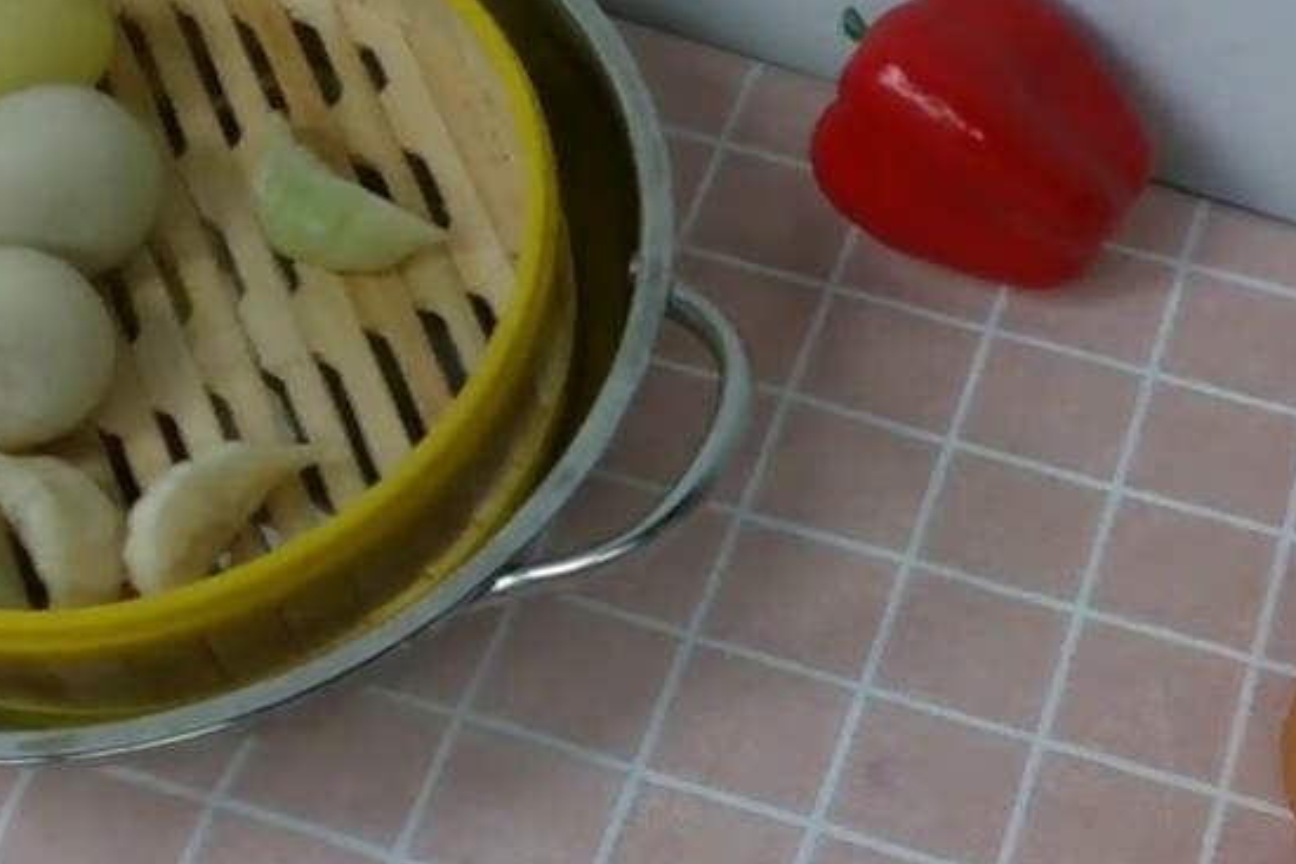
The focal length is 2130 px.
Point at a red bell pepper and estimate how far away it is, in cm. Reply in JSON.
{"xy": [981, 154], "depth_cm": 57.7}
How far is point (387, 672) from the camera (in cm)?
55.9
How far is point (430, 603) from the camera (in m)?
0.489
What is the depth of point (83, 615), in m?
0.487
